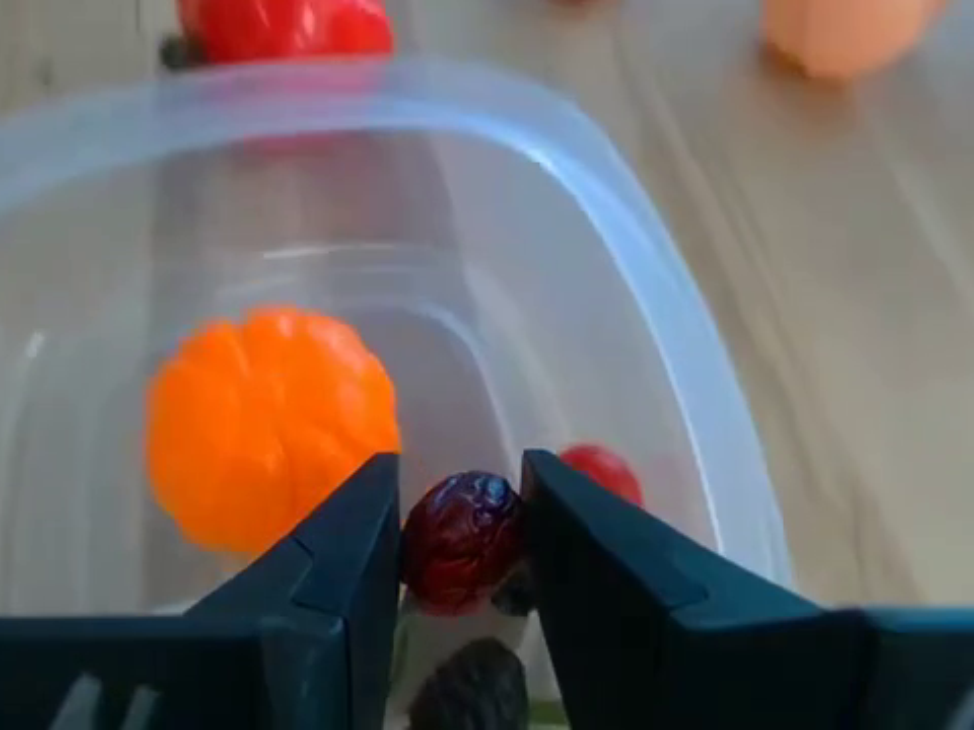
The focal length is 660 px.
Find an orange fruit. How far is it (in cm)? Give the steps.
Position in the image: (268, 398)
Edge pixels: (156, 497), (361, 342)
Size in pixels = sqrt((361 - 156)^2 + (497 - 342)^2) = 257 px
Physical size: about 5.1 cm
Depth = focal length * physical size / size in pixels = 660 * 5.1 / 257 = 13.1 cm
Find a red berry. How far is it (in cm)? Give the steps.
Position in the image: (463, 546)
Edge pixels: (461, 473), (461, 613)
Size in pixels = 613 - 473 = 140 px
Physical size: about 2.2 cm
Depth = focal length * physical size / size in pixels = 660 * 2.2 / 140 = 10.4 cm
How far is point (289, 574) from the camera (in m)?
0.066
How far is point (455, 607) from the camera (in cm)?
10.1
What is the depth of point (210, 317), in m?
0.179
